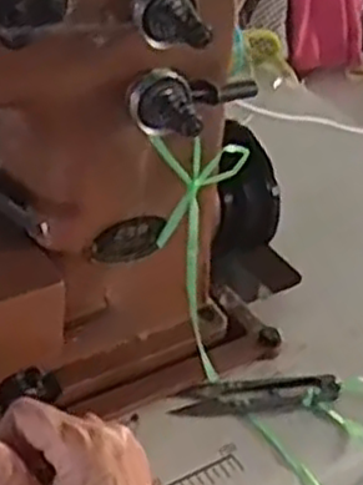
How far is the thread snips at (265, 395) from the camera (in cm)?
51.2
